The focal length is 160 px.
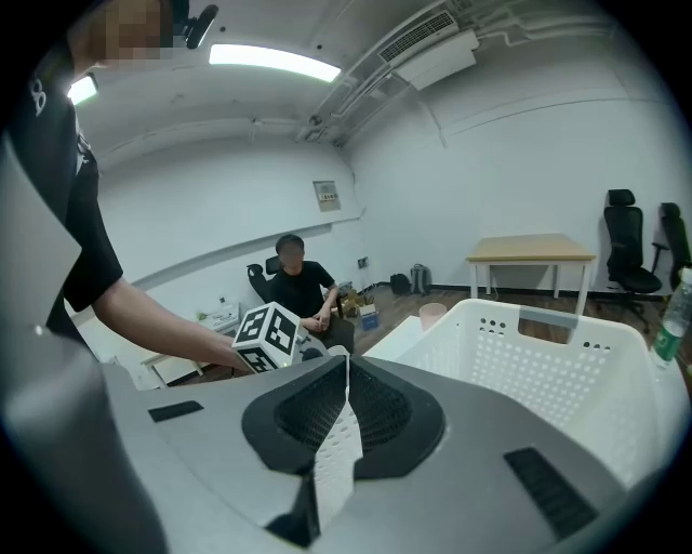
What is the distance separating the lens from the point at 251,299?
213.8 cm

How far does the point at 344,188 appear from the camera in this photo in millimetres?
2924

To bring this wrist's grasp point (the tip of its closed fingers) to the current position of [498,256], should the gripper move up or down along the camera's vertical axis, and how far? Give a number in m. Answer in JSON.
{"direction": "up", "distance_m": 0.201}

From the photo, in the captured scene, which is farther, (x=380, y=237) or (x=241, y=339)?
(x=380, y=237)

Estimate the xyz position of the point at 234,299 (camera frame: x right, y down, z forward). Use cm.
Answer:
(-156.6, 31.5, 200.3)

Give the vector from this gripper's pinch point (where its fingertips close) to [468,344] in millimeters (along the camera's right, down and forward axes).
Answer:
(209, 60, 118)

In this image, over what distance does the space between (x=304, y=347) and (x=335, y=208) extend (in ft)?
9.542

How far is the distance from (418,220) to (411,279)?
102.8cm

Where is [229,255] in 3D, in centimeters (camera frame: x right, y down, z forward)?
(-160.4, -28.2, 195.7)

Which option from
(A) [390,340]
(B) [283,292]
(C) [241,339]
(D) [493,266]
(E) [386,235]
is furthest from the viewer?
(E) [386,235]

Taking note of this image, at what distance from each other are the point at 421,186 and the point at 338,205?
4.759 feet

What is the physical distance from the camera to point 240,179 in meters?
1.900

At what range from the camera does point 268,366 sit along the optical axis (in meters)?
0.190

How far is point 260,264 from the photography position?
7.226ft

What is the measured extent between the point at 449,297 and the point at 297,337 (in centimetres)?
246.0

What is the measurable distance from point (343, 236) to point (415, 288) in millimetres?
1572

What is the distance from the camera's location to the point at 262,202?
6.952ft

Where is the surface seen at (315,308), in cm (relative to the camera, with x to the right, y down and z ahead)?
(-26.4, 26.9, 132.8)

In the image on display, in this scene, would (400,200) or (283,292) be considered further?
(400,200)

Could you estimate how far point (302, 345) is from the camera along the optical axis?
10.57 inches

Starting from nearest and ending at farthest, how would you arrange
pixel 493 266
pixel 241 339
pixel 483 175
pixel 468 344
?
1. pixel 241 339
2. pixel 468 344
3. pixel 483 175
4. pixel 493 266

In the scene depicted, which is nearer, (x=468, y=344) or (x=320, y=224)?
(x=468, y=344)

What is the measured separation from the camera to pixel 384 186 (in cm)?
257.0

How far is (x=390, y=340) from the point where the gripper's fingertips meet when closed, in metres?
0.464

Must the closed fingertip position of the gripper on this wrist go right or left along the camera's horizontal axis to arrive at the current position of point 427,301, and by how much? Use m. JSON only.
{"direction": "right", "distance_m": 1.174}

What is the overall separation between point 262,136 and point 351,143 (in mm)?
1647

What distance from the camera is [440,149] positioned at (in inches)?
67.17
